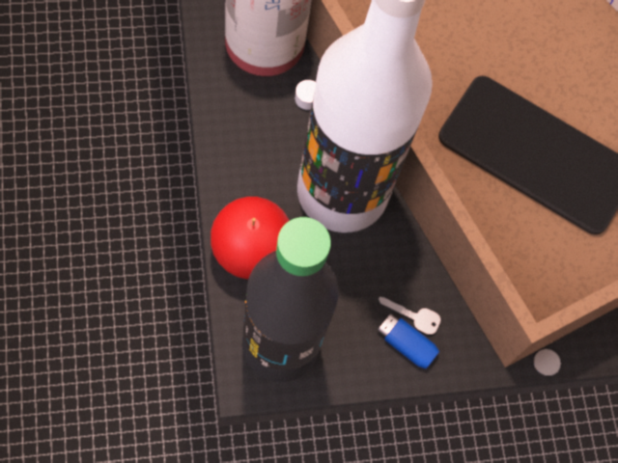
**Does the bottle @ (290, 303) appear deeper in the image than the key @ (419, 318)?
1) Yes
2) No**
2

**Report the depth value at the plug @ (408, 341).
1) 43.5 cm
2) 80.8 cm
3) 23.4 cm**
2

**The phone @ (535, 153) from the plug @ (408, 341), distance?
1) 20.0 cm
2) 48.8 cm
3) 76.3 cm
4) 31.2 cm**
1

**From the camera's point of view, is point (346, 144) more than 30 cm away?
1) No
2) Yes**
2

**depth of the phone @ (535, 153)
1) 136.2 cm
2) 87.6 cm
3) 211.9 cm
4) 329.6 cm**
2

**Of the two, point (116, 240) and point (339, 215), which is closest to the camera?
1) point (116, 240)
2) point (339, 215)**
2

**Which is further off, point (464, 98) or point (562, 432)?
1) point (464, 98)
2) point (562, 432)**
2

